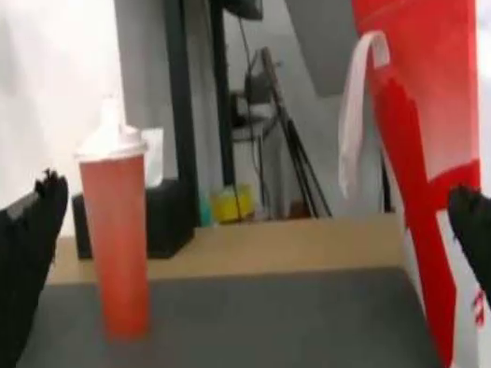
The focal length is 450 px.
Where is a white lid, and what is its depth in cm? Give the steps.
Pixel: (116, 140)
Edges: (96, 129), (142, 153)
Size in the image = √((142 − 96)² + (153 − 129)²) = 52 px
Real size ≈ 6.3 cm
Distance = focal length × real size ÷ size in the image = 450 × 6.3 ÷ 52 = 54.5 cm
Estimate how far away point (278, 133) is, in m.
3.193
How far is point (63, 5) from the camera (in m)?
1.028
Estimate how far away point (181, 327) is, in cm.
57.1
